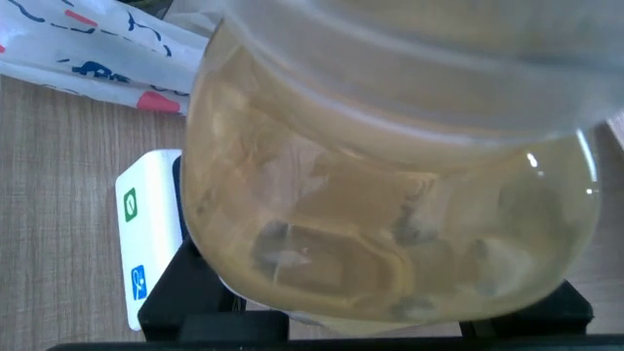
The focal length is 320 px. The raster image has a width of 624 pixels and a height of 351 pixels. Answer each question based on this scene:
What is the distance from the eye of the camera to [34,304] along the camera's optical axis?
0.537ft

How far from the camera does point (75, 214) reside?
0.633 ft

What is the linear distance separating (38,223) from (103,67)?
9.9 cm

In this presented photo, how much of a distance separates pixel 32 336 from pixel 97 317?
0.091 ft

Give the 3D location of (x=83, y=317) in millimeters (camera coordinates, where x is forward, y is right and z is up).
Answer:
(175, -125, -79)

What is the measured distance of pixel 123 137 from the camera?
230mm

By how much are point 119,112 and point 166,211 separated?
104 millimetres

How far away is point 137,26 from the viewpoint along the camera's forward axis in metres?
0.159

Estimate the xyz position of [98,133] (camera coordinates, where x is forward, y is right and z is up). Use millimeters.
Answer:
(220, -146, 30)

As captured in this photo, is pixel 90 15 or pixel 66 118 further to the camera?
pixel 66 118

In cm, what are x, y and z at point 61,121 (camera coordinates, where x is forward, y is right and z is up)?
(20.8, -16.3, 3.6)

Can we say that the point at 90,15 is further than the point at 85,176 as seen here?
No

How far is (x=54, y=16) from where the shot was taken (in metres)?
0.161

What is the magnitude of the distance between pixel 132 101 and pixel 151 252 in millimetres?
105

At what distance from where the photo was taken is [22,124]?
19.3 centimetres

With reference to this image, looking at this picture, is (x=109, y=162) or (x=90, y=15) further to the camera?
(x=109, y=162)

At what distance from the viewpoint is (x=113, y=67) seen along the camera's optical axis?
0.196m

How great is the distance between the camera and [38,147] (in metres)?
0.194

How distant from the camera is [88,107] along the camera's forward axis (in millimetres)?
221

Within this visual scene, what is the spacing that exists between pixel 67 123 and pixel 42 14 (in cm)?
7.3

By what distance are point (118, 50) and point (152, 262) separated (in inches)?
4.77
